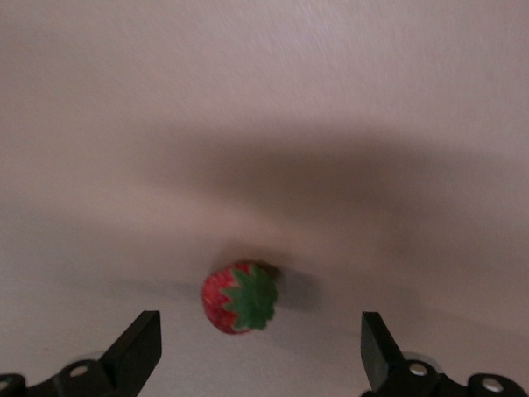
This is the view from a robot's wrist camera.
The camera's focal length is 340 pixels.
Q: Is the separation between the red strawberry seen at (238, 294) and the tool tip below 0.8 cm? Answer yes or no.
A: no
